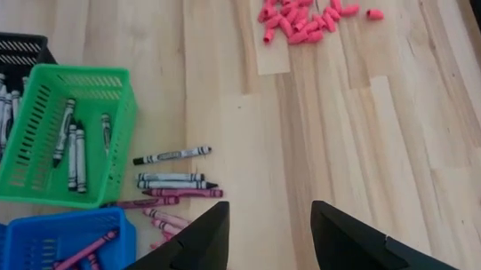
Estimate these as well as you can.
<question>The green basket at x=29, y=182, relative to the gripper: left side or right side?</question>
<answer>left</answer>
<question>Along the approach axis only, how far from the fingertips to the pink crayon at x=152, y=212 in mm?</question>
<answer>approx. 182 millimeters</answer>
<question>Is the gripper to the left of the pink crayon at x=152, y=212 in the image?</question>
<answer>no</answer>
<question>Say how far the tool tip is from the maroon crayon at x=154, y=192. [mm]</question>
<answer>approx. 245 millimeters</answer>
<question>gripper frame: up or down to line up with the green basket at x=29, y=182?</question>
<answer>down</answer>
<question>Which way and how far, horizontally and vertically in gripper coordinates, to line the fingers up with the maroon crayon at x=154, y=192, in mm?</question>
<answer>114 millimeters left, 91 millimeters down</answer>
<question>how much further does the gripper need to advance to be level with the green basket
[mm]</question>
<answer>approx. 191 millimeters</answer>
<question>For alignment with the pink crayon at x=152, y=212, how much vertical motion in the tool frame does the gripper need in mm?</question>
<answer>109 millimeters down</answer>
